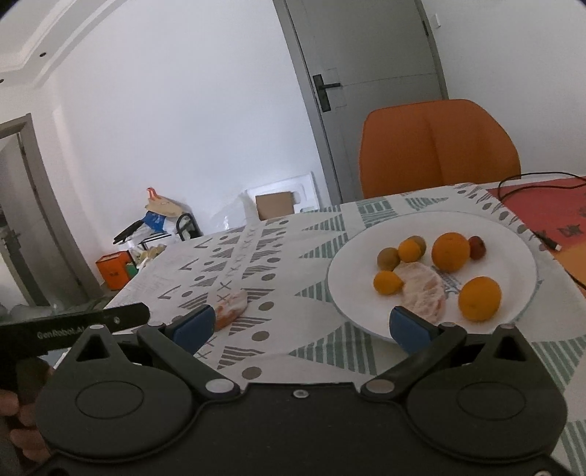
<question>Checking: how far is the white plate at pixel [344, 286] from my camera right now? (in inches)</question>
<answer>10.3 inches</answer>
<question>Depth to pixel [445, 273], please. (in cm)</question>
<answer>26.3 centimeters</answer>
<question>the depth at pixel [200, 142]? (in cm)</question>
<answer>169.9 centimeters</answer>
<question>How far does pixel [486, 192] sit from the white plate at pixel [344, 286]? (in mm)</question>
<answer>314 millimeters</answer>
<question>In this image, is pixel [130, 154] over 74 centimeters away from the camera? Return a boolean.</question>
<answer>true</answer>
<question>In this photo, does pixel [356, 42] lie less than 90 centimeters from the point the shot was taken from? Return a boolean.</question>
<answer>false</answer>
